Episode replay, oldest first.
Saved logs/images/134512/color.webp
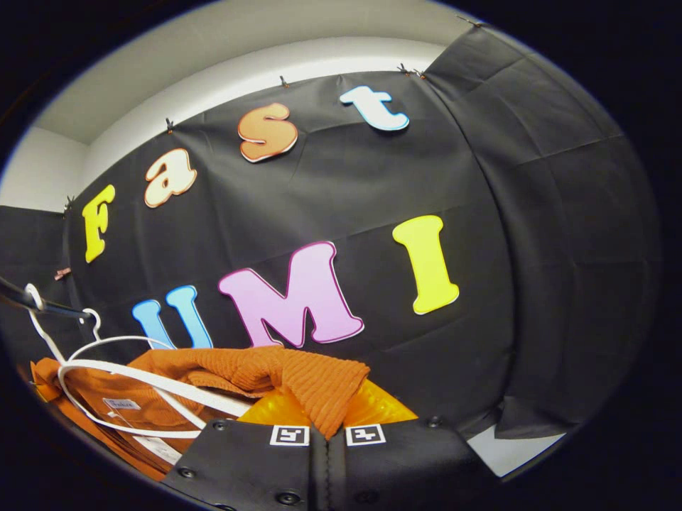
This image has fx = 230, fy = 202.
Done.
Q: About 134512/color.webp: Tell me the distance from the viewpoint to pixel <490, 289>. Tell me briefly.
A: Somewhere near 61.3 cm.
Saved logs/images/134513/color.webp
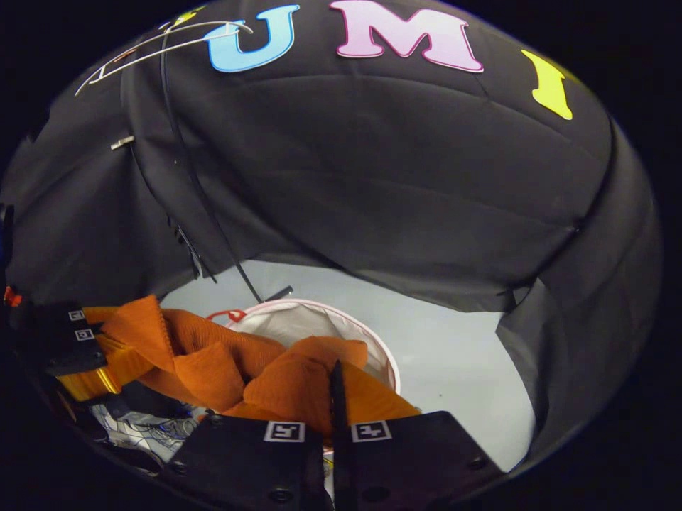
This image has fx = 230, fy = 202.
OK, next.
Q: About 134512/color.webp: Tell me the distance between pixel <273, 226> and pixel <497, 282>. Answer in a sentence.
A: I'd say 73.0 cm.
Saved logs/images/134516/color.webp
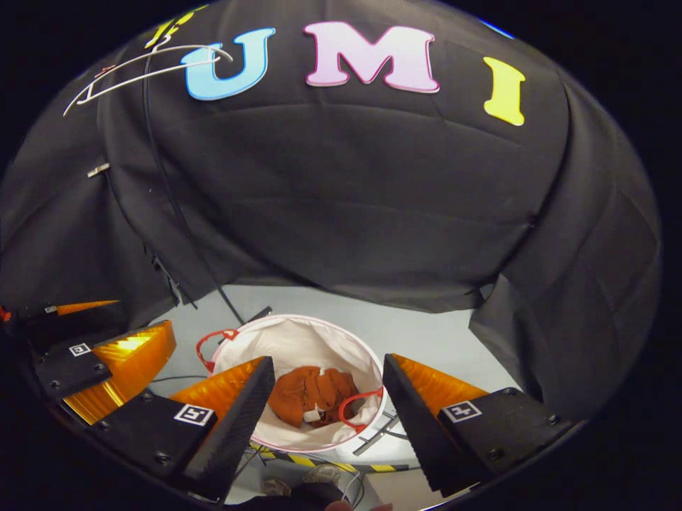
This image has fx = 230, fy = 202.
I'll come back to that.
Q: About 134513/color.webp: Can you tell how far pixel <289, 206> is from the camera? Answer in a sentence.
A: I'd estimate 76.5 cm.
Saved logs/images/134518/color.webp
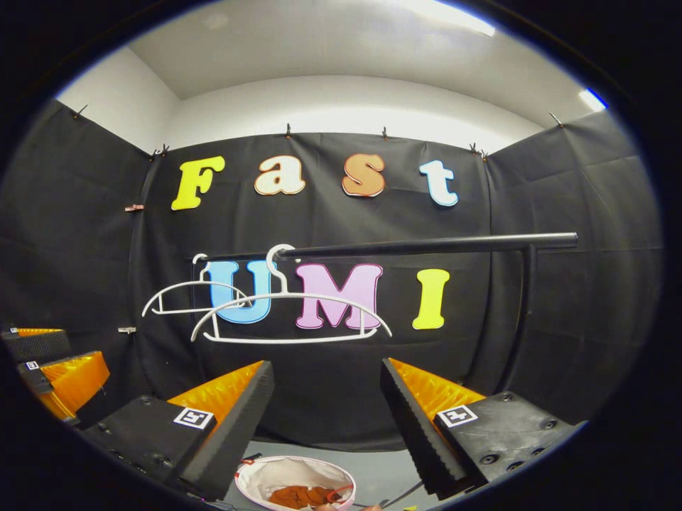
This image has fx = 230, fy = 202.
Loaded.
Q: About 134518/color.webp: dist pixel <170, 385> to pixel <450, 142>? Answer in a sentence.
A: The distance is about 232.4 cm.
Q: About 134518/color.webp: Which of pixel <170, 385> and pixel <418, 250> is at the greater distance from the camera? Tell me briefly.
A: pixel <170, 385>
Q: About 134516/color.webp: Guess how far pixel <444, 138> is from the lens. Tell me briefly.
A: Approximately 50.2 cm.
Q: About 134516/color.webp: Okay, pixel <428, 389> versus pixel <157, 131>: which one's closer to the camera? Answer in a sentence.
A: Pixel <428, 389> is the nearer one.
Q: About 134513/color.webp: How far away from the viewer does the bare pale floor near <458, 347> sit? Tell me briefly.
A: Roughly 91.2 cm from the viewpoint.
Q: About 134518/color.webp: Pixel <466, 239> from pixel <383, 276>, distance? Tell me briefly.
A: Around 70.6 cm.
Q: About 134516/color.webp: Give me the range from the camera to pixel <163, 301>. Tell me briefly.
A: Somewhere near 95.6 cm.
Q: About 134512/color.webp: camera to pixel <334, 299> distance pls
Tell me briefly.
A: Approximately 57.0 cm.
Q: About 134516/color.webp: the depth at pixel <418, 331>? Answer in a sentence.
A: That's 108.2 cm.
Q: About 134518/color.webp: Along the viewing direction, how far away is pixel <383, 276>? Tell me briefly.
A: Maybe 91.7 cm.
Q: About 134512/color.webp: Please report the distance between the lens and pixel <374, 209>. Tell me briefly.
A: 60.8 cm.
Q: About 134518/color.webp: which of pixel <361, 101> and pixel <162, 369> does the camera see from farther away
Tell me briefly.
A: Pixel <361, 101>, I'd say.
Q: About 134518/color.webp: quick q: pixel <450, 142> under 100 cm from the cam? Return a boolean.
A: false
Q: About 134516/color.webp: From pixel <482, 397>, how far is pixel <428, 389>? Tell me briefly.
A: About 3.3 cm apart.
